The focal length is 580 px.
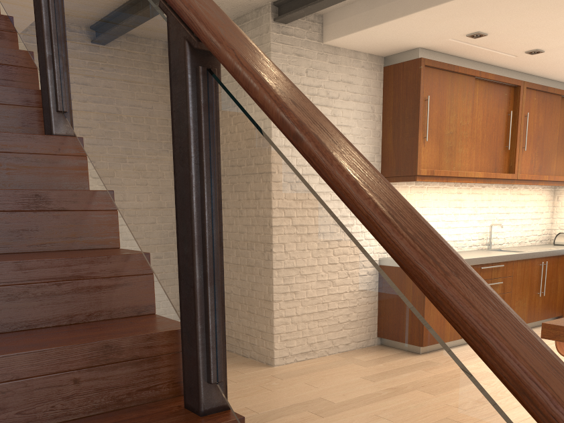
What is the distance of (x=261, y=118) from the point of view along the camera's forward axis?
17.1 feet

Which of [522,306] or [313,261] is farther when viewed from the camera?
[522,306]

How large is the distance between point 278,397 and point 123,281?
732mm

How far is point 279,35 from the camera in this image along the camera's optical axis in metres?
5.15

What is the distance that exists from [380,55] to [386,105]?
45 centimetres

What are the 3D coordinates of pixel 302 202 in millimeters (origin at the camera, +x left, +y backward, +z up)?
(-38, -1129, 15)

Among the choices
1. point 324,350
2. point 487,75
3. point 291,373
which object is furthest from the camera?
point 487,75

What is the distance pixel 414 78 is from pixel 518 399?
5166 millimetres

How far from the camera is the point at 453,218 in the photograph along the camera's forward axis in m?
6.63

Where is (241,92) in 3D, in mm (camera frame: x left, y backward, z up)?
(351, -5446, 1016)

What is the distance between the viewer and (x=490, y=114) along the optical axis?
20.8 feet

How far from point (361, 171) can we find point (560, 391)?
47 cm

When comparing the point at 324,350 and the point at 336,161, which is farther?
the point at 324,350

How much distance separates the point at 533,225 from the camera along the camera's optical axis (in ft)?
25.1

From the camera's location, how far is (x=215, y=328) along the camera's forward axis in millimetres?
1398

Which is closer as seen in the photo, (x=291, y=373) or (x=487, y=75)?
(x=291, y=373)

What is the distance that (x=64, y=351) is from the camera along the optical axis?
138 cm

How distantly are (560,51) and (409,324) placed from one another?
221 inches

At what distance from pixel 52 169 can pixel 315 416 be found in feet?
4.71

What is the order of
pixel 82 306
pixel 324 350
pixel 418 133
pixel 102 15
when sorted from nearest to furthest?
pixel 324 350, pixel 82 306, pixel 102 15, pixel 418 133

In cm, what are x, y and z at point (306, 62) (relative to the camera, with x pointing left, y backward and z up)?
(-21, -533, 125)

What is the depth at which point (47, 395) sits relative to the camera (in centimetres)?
135

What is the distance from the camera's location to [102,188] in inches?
228
